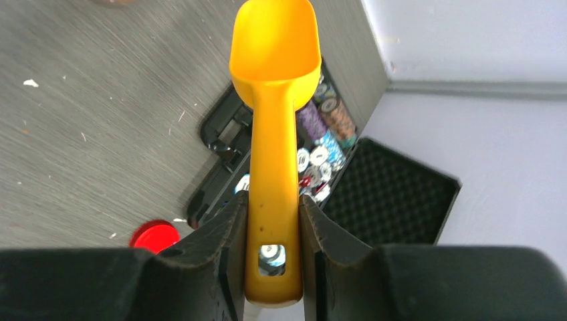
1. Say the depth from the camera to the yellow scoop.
17.0 cm
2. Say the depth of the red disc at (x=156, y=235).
37.9 cm
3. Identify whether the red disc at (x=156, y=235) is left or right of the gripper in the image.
left
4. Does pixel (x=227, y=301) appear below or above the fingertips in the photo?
below
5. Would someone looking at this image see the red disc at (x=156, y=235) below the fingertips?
yes
